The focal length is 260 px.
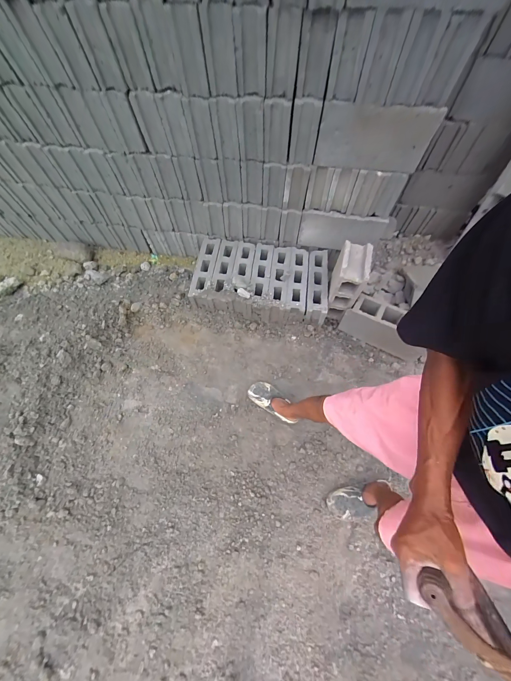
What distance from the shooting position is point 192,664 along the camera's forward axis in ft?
2.951

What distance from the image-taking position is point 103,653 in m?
0.915

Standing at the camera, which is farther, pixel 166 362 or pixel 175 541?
pixel 166 362

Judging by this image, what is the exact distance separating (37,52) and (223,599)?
2046 millimetres

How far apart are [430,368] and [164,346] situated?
1.272 m

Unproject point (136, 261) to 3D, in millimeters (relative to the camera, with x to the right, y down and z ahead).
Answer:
(-782, -516, 1718)

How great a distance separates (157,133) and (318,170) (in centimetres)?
67.0

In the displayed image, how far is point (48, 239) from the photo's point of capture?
5.770ft

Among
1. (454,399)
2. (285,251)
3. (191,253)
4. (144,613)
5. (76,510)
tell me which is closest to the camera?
(454,399)

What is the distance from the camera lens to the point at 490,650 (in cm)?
29.0

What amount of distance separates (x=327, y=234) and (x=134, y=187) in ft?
3.279

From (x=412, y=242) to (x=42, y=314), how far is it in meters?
2.362

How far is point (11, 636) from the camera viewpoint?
936mm

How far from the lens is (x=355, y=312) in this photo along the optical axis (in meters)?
1.289

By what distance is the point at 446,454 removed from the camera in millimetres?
363

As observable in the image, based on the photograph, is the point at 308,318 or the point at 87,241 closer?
the point at 308,318

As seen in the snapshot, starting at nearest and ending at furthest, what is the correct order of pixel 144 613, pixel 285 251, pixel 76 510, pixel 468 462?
pixel 468 462 → pixel 144 613 → pixel 76 510 → pixel 285 251

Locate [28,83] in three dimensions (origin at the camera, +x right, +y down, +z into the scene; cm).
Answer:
(-85.5, -96.7, 98.5)

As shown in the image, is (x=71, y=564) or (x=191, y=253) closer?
(x=71, y=564)

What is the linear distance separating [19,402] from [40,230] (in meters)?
1.146

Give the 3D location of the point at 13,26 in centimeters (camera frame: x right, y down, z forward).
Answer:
(-78.7, -102.3, 85.2)

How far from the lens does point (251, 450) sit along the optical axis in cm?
118.8

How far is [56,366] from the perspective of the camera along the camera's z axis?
1275mm
